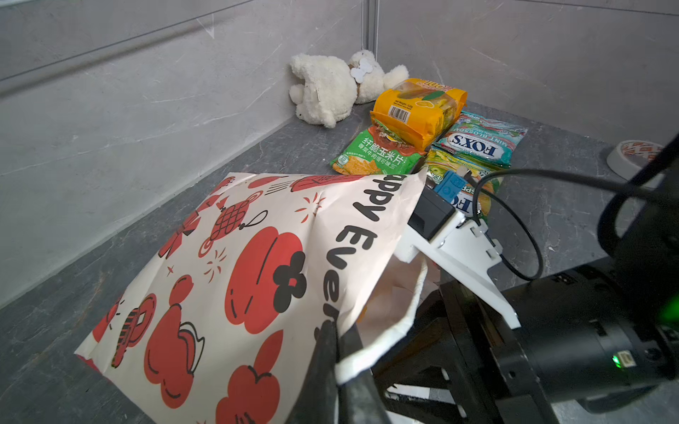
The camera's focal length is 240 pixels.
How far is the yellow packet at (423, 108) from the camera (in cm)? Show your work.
Real size ≈ 14.1 cm
Opposite edges: (392, 89), (450, 125)
Apparent size = √((450 − 392)² + (125 − 89)²) = 68 px
Distance from the camera = focal length × real size / apparent size = 240 × 14.1 / 68 = 49.8 cm
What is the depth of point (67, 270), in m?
0.371
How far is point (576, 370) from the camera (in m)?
0.114
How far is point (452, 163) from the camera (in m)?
0.419
